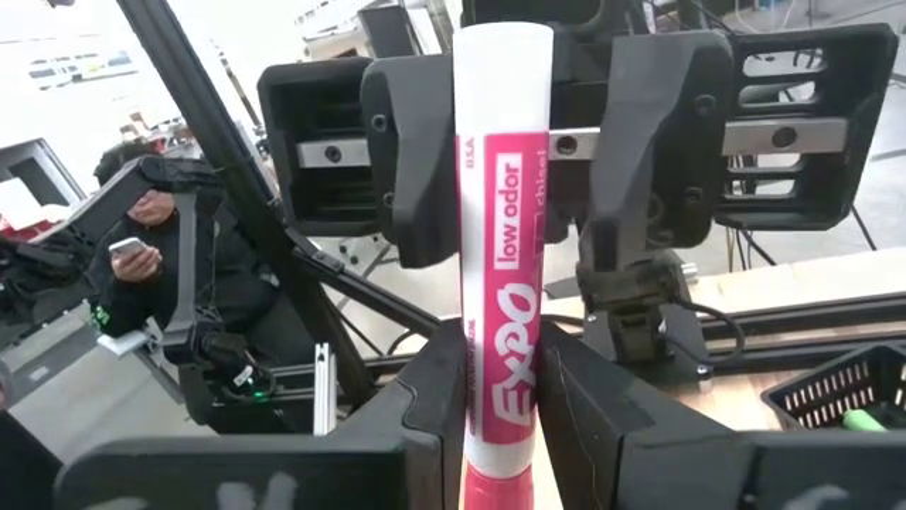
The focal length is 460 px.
Prompt: From the tips of the fingers, how far is it to the black basket @ 859,381?
Response: Approx. 41.6 cm.

Prompt: How far apart are the jaw tips and the pink marker @ 501,50?
Response: Approx. 6.2 cm.

